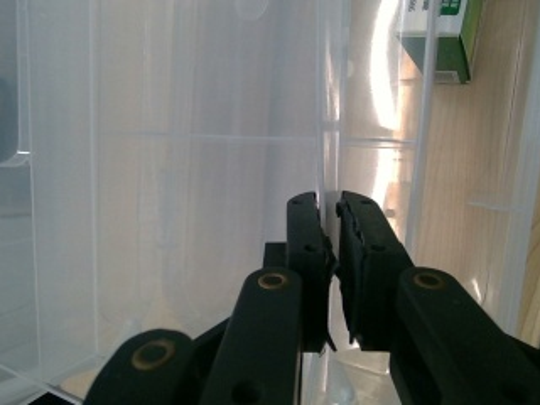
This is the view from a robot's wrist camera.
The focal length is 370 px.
[request] When you look at this photo, can you tell me which of the two, point (343, 235) or point (93, 137), is positioned farther away from the camera that took it?
[reply] point (93, 137)
[request] the depth at point (390, 172), in inches?
[reply] 10.4
[request] So how far away from us is point (512, 147) in this picture, in inches?
[reply] 8.6
[request] From this vantage point, how far off is point (448, 29), in inches?
[reply] 5.9
[request] I want to know how far point (167, 51) is from the camera. I need it in inches.
[reply] 8.6
[request] What depth would a depth sensor at the camera report for point (211, 189), in inches?
[reply] 8.8
[request] Now find how far point (93, 137) is from point (343, 235). I need it in inches.
[reply] 7.9
[request] Kindly provide the distance between point (211, 189) and point (512, 147). I need it in inches.
[reply] 7.4
